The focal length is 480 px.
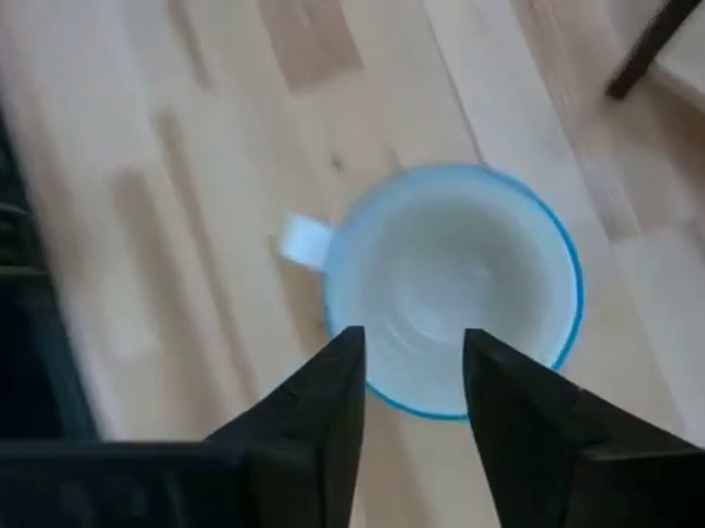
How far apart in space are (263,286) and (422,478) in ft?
0.430

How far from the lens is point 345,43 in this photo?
257mm

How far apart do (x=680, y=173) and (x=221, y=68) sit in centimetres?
24.6

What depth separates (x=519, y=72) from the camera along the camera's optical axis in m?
0.235

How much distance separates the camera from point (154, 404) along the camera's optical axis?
0.278 meters

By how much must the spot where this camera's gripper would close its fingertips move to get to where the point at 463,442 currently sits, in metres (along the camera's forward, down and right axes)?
(0.128, 0.071, 0.041)

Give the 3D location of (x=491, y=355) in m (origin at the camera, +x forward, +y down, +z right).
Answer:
(0.085, 0.017, 0.025)

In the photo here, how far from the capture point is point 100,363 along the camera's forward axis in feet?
0.940

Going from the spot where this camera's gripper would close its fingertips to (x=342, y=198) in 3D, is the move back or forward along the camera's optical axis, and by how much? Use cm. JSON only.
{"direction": "forward", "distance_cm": 14.6}

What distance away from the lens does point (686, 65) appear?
0.178 m

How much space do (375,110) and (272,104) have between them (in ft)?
0.192

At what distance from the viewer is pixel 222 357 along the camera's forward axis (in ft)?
0.880

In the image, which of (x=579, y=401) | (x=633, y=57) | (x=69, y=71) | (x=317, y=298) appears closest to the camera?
(x=579, y=401)

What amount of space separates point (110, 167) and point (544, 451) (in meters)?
0.294

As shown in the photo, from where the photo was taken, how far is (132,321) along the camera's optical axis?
0.282m

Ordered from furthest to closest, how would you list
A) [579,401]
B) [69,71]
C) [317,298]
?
[69,71] > [317,298] > [579,401]

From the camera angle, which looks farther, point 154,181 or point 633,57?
point 154,181

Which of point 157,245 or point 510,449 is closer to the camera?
point 510,449

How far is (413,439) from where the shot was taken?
24.3 cm

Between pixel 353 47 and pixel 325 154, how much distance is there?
0.059 meters

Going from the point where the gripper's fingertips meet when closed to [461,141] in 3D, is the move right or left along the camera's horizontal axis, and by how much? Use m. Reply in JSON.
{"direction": "right", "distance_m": 0.041}

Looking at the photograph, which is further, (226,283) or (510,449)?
(226,283)

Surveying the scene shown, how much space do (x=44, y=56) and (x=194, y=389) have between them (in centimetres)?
22.8

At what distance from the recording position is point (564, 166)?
0.750 feet

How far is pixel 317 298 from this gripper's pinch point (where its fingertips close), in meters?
0.152

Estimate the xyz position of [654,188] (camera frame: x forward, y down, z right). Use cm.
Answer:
(21.9, -3.6, 14.4)

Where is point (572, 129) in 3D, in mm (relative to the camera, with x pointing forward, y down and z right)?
(228, -66, 108)
